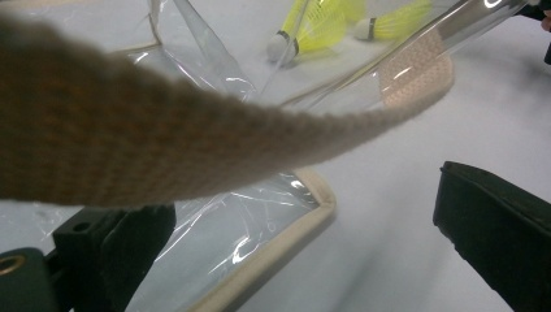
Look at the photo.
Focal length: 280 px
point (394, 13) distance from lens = 0.314 meters
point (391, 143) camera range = 0.218 meters
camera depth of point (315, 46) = 0.298 meters
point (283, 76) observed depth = 0.270 meters
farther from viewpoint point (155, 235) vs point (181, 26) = Point (181, 26)
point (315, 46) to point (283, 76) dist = 0.059 meters
